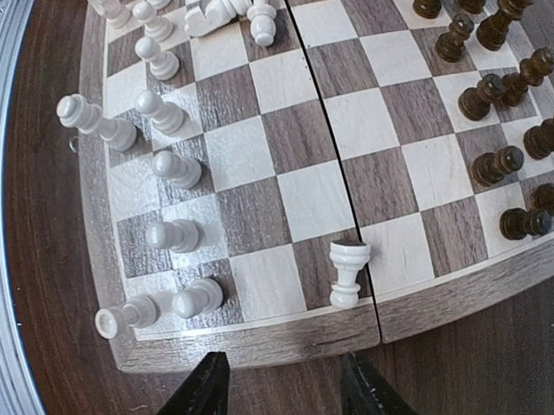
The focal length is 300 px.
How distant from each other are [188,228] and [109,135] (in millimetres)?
64

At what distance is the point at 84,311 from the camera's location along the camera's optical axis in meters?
0.172

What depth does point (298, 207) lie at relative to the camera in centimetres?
13.1

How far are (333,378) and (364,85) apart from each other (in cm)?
15.2

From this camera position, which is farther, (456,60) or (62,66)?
(62,66)

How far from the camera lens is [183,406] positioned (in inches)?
2.40

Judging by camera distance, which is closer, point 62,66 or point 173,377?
point 173,377

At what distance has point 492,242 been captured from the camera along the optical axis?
0.380ft

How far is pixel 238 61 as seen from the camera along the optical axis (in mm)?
143

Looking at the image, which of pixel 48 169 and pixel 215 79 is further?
pixel 48 169

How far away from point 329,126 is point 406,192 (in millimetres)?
46

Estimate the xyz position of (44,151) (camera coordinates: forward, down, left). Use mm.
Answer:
(191, -45, 187)

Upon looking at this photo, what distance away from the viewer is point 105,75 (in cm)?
15.8

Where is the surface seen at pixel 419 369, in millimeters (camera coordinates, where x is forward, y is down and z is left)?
(138, 90, -79)

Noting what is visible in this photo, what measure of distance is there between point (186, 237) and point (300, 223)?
0.051m

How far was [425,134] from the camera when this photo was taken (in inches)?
4.93

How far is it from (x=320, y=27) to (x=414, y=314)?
5.83 inches

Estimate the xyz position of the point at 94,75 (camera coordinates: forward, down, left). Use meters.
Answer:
(0.160, -0.086, 0.119)

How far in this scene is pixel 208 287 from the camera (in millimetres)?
127

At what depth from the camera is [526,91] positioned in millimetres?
107

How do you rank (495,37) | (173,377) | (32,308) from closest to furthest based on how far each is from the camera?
(495,37)
(173,377)
(32,308)

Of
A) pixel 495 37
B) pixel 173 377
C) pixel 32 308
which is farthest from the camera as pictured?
pixel 32 308

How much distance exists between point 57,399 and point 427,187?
0.309 meters
